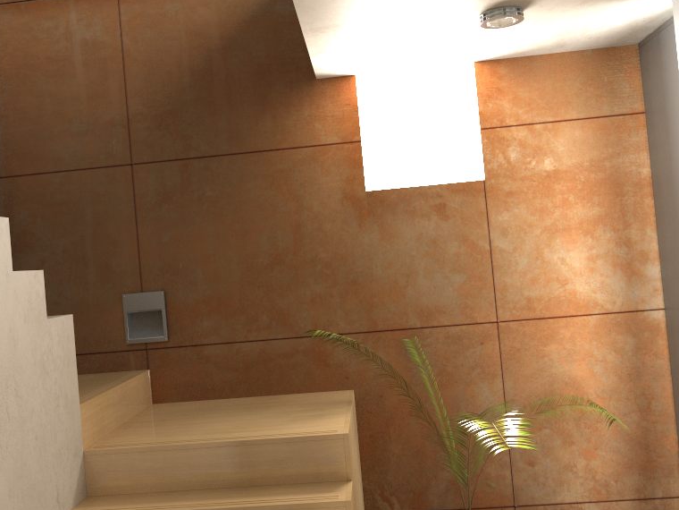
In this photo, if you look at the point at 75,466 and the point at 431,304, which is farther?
the point at 431,304

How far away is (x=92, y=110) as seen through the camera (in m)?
4.11

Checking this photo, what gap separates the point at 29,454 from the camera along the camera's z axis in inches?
103

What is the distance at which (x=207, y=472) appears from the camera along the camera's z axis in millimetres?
3075

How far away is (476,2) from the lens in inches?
120

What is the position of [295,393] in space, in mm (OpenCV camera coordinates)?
(-228, 707, 4066)

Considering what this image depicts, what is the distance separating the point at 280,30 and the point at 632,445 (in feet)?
8.93

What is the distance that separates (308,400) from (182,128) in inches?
60.6

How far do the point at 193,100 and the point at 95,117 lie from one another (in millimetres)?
534

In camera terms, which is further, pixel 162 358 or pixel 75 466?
pixel 162 358

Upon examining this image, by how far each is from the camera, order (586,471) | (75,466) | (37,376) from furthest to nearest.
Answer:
1. (586,471)
2. (75,466)
3. (37,376)

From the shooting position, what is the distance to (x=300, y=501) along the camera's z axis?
2.83 m

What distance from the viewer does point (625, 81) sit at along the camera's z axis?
4007mm

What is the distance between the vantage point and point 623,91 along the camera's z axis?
13.1 feet

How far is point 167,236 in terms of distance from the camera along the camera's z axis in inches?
161

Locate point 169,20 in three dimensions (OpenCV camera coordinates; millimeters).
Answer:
(-894, -1233, 4097)

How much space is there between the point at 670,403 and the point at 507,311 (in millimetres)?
894

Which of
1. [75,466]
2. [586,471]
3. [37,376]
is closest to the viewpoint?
[37,376]

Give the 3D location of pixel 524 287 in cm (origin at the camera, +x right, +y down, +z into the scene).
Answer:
(92, 16, 402)

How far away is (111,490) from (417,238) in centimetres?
190

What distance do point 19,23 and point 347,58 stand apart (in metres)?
1.82

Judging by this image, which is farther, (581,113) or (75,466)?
(581,113)

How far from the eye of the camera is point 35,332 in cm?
274
